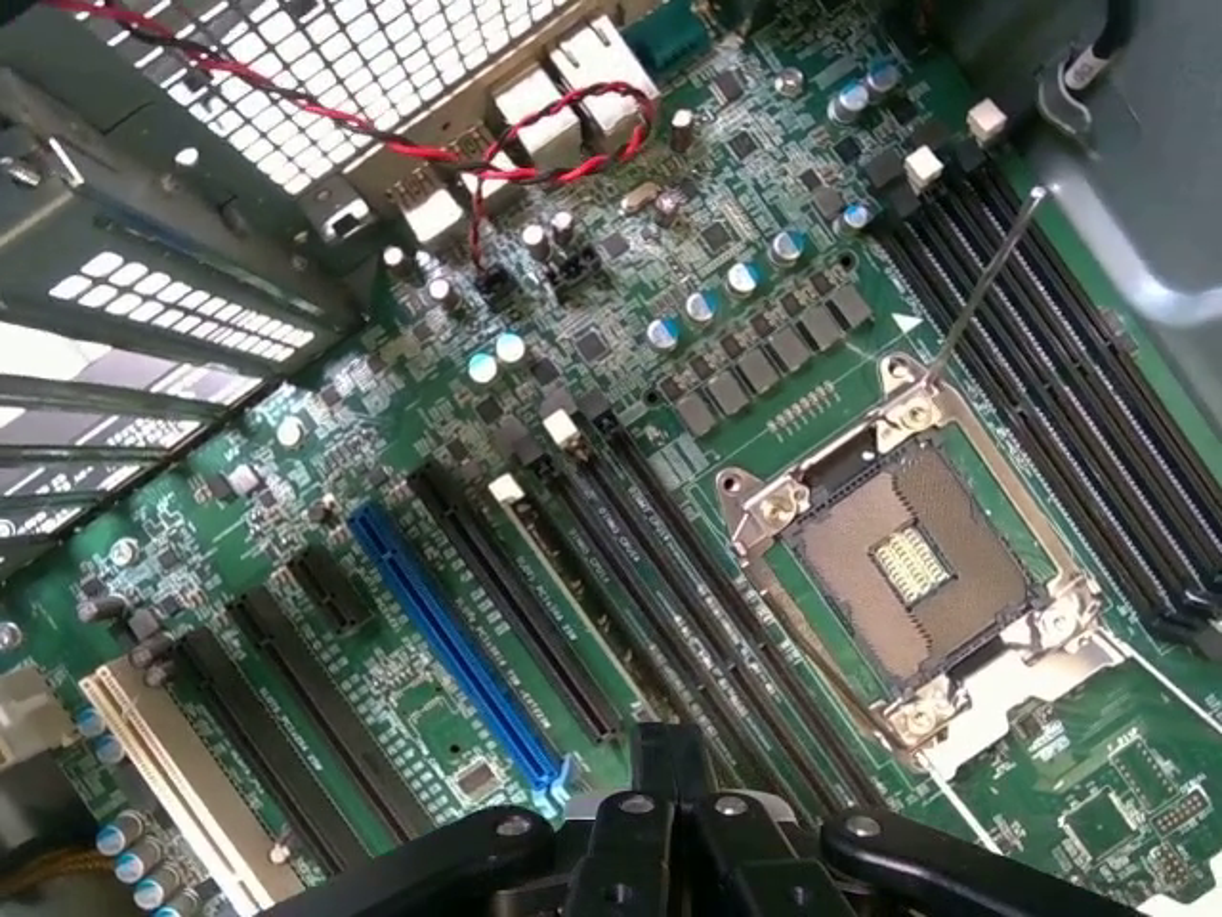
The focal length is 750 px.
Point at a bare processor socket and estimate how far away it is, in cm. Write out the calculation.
Position in the image: (905, 564)
Edges: (801, 648), (1029, 491)
Size in pixels = √((1029 - 801)² + (648 - 491)²) = 277 px
Actual size ≈ 7.8 cm
Distance from the camera = focal length × actual size / size in pixels = 750 × 7.8 / 277 = 21.1 cm
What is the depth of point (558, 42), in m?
0.178
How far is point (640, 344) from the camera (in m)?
0.210
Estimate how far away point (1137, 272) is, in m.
0.203
